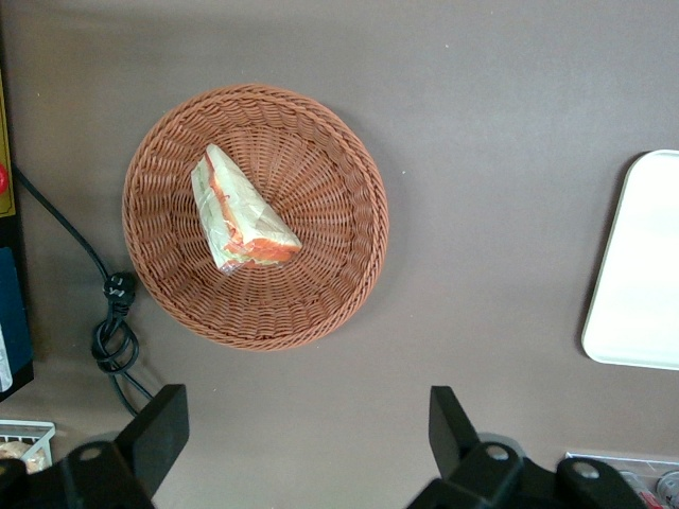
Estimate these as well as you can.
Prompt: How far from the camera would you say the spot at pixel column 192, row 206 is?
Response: 0.485 m

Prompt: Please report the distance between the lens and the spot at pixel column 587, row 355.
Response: 0.533 m

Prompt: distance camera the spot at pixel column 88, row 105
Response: 0.473 m

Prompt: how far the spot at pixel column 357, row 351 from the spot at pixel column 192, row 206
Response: 0.275 m

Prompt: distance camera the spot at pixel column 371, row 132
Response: 0.470 m

